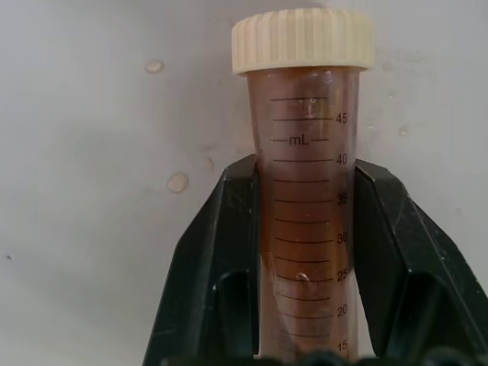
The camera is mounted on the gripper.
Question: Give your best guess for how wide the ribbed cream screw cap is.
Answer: 12 mm

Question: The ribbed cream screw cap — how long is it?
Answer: 34 mm

